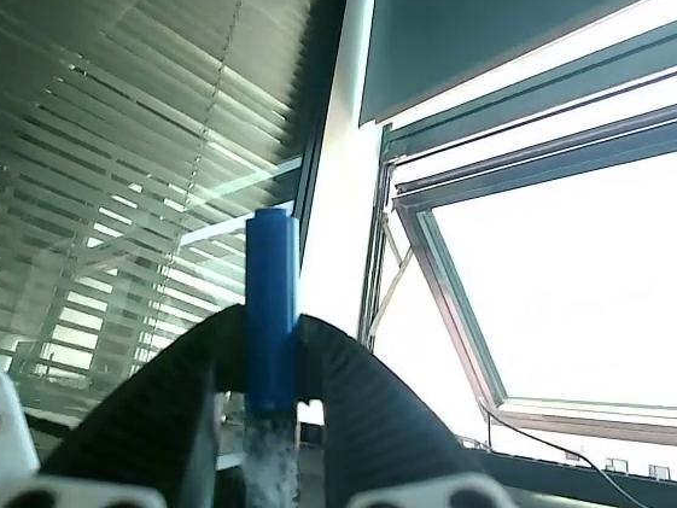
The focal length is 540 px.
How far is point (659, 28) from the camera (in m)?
0.711
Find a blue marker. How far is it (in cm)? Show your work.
Position in the image: (270, 231)
Edges: (246, 358), (296, 358)
Size in the image = 296 - 246 = 50 px
Physical size ≈ 1.1 cm
Distance from the camera = focal length × physical size / size in the image = 540 × 1.1 / 50 = 11.9 cm
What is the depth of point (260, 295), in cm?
12.2
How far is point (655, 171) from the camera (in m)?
0.698
